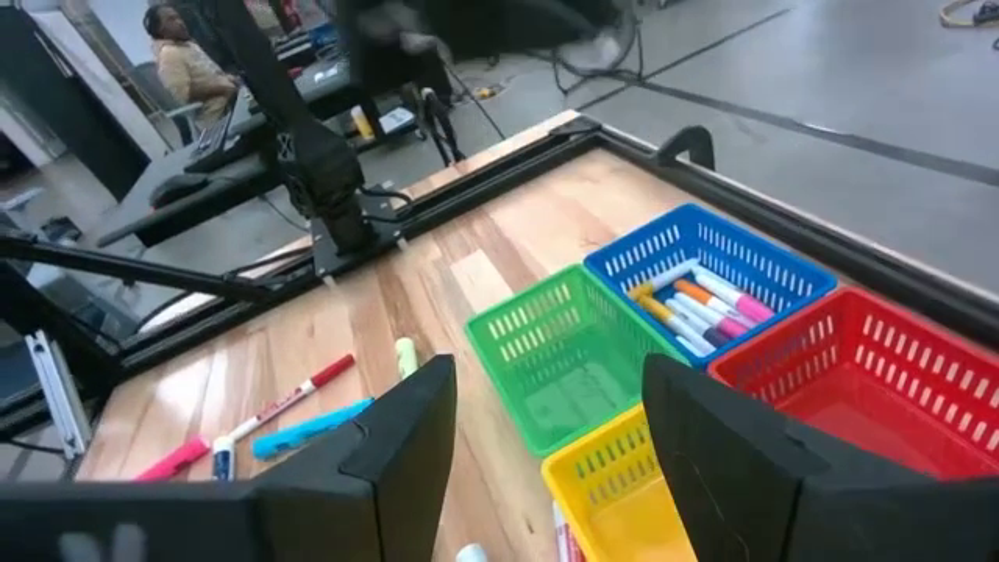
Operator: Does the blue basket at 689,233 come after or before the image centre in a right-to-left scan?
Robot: Before.
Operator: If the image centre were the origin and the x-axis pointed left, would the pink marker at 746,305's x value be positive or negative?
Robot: Negative.
